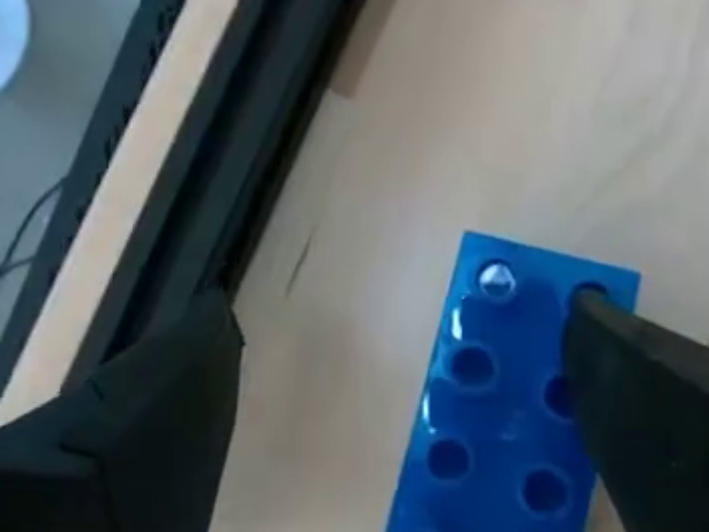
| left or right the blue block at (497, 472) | right |
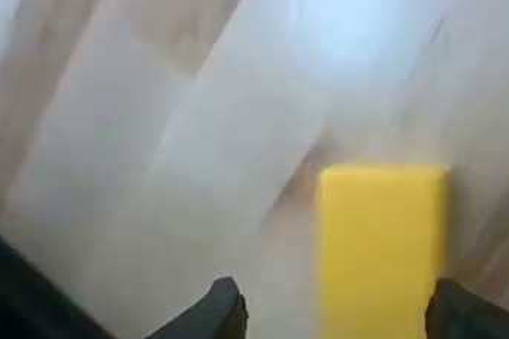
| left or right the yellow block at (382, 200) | right |
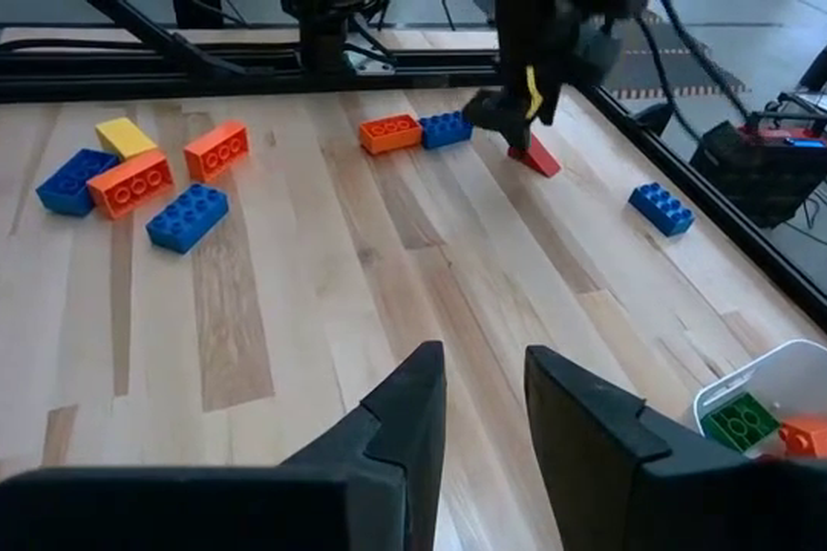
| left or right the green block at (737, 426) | right |
